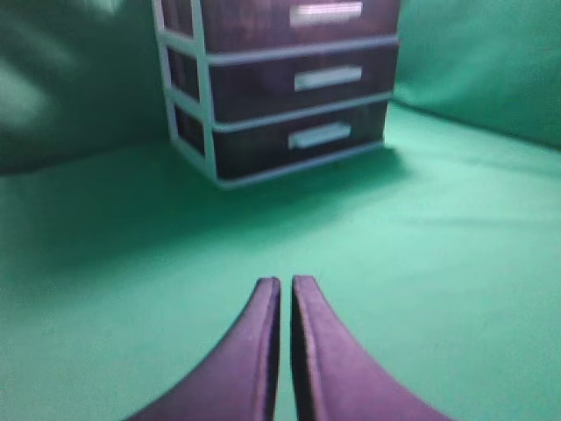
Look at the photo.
### depth from camera for point column 401, row 180
I need it in millimeters. Return JSON.
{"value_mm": 671}

### How far do you reckon point column 146, row 47 is from point column 269, row 408? I need it in millimeters. Return JSON.
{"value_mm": 762}

### Depth to point column 149, row 212, please. I need it in millimeters. Return JSON.
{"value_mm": 581}

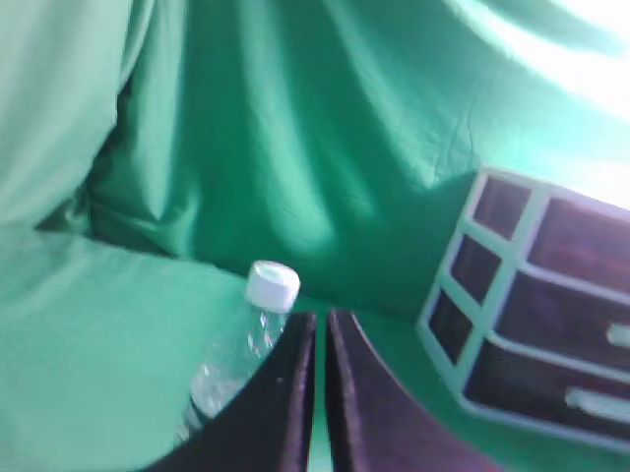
### depth from camera for point column 534, row 88
I need it in millimeters. Return JSON.
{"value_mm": 728}

### How far do you reckon point column 424, row 353 is from point column 282, row 415? I need it in millimeters. Return JSON.
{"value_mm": 691}

### Depth to point column 370, row 321, please. I need it in millimeters. Return JSON.
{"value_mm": 775}

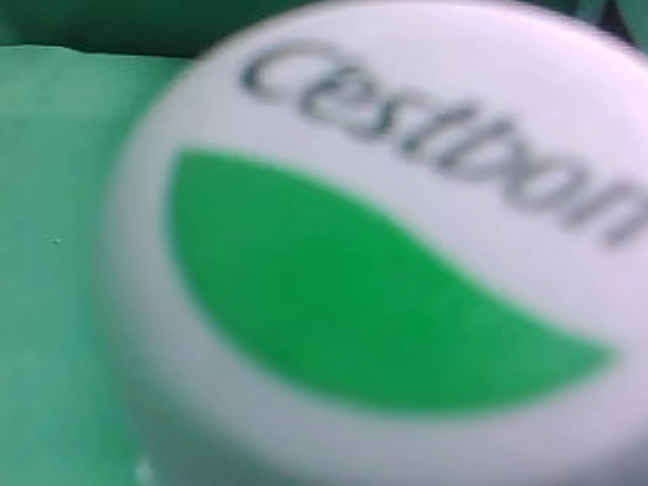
### depth from camera for point column 188, row 8
I need it in millimeters. Return JSON.
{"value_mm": 616}

### How far do you reckon point column 112, row 117 is from point column 86, row 34? I need it in millimeters. Return JSON.
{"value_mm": 68}

### Depth to point column 91, row 477, please. I need it in millimeters. Return JSON.
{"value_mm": 424}

